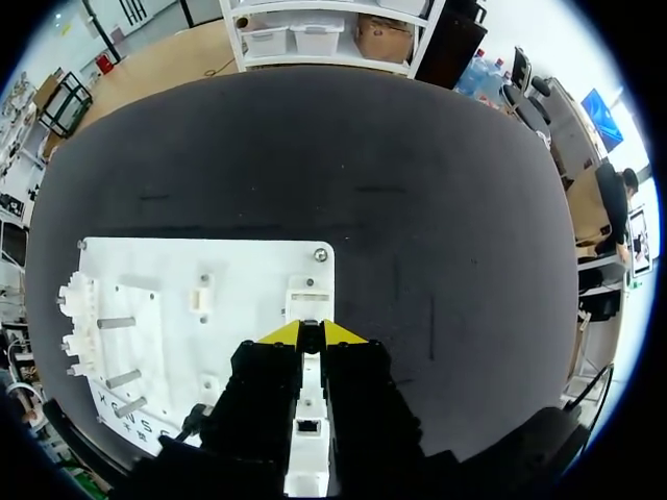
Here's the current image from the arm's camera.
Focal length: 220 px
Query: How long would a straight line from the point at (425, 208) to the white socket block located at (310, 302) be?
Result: 12.7 cm
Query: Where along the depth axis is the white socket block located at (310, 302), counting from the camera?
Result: 12.7 cm
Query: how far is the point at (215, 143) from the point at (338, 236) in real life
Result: 14.9 cm
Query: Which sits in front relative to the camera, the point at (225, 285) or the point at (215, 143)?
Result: the point at (225, 285)
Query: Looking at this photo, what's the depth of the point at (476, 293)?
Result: 16.2 cm
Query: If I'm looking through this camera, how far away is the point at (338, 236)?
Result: 16.6 cm
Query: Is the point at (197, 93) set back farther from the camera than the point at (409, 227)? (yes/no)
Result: yes
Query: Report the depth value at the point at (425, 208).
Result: 17.6 cm
